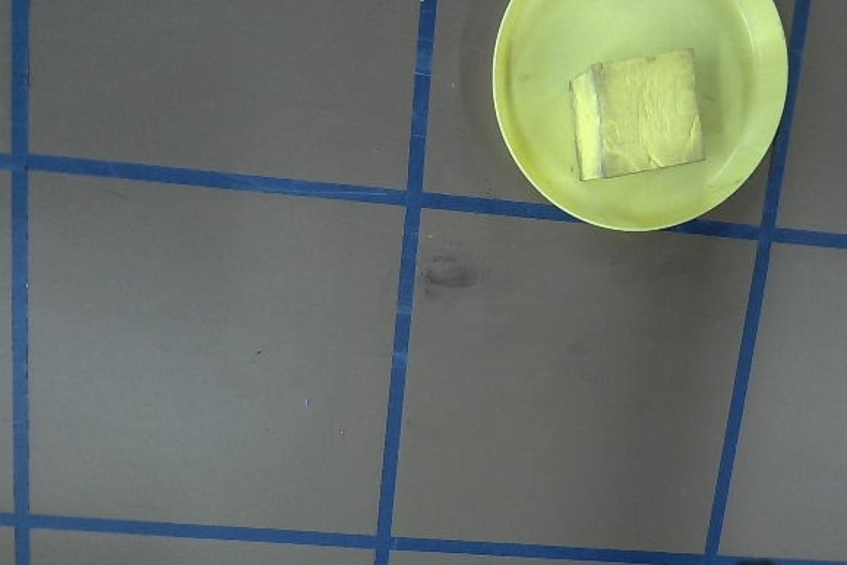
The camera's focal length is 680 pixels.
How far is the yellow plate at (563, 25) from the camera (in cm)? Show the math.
Actual span ≈ 18.0 cm
Edges: (495, 104), (783, 104)
Apparent span = 783 - 495 = 288 px
Distance from the camera = focal length * actual span / apparent span = 680 * 18.0 / 288 = 42.5 cm
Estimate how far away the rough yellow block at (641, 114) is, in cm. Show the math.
Actual span ≈ 7.1 cm
Edges: (575, 125), (696, 105)
Apparent span = sqrt((696 - 575)^2 + (125 - 105)^2) = 123 px
Distance from the camera = focal length * actual span / apparent span = 680 * 7.1 / 123 = 39.3 cm
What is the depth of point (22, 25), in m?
0.398
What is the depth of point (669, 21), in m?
0.422
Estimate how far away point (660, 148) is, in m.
0.377
